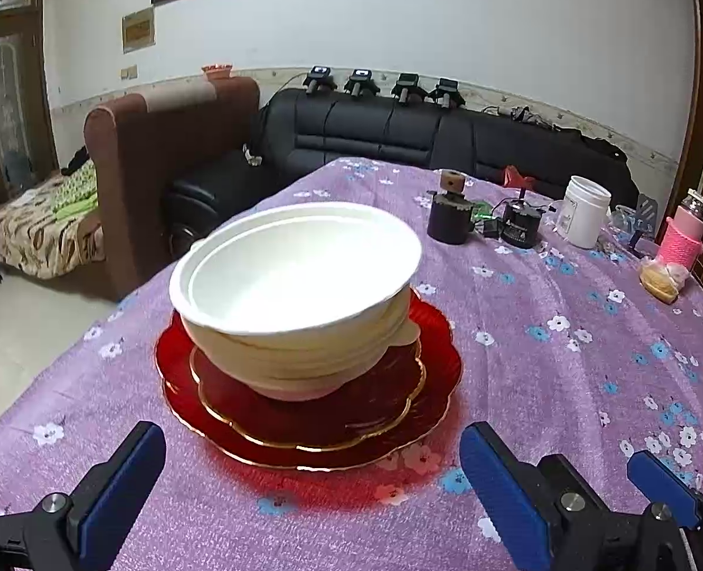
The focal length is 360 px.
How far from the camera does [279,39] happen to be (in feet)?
5.077

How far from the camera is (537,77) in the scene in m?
1.339

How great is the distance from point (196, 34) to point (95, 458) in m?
2.251

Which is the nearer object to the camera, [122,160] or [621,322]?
[621,322]

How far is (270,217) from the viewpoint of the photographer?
0.862 feet

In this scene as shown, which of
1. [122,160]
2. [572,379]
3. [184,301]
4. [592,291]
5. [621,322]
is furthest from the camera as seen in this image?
[122,160]

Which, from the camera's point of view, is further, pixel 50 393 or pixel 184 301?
pixel 50 393

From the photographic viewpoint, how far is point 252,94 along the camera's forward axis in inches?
64.19

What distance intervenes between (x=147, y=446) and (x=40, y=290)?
2146mm

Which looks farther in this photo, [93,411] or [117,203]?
[117,203]

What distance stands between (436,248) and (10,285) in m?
2.398

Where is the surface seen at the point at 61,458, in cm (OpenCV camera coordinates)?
(-18.5, 10.8, 15.7)

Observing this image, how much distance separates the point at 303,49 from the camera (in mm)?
1557

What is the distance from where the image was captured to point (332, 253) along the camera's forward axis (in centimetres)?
26.1

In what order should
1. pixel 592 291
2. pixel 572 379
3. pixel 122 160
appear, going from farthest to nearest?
pixel 122 160
pixel 592 291
pixel 572 379

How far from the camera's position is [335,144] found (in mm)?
1527

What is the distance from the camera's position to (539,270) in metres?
0.431

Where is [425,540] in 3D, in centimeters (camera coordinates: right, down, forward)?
(4.4, 13.7, 15.9)

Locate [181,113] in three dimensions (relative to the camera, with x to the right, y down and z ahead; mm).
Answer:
(-647, -703, 1205)

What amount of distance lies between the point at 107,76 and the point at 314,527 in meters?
2.870

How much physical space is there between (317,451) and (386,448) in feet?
0.122

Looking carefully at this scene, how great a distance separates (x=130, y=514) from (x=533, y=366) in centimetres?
31.5

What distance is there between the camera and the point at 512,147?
1365 mm
